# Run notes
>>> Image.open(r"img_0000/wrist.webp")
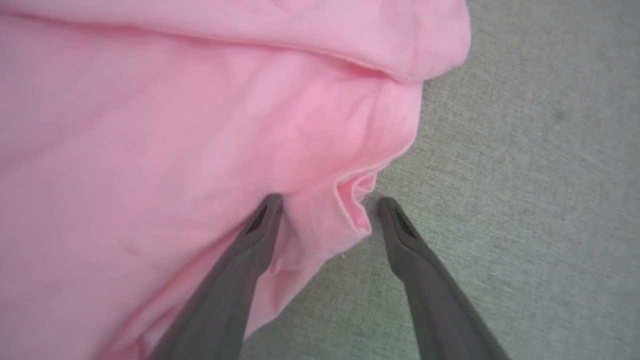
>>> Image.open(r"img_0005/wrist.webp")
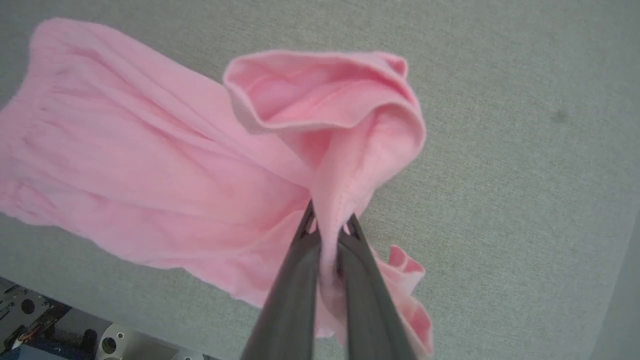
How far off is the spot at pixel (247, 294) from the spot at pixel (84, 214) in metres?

0.125 meters

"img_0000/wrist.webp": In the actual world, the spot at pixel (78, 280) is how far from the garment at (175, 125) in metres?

0.074 meters

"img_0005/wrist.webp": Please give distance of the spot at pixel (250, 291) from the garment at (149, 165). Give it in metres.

0.109 meters

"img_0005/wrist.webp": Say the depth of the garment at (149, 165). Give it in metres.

0.163 meters

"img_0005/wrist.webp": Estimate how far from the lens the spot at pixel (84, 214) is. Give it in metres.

0.164 meters

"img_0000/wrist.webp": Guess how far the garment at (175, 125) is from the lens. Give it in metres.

0.103 meters

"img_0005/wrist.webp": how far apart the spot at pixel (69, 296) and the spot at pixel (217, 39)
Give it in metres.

0.226 meters

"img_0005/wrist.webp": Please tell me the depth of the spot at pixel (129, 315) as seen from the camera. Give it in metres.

0.182 meters

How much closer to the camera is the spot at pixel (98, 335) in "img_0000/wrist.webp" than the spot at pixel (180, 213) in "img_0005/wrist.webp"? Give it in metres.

0.071 meters

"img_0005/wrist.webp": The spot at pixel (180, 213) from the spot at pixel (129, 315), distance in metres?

0.097 meters

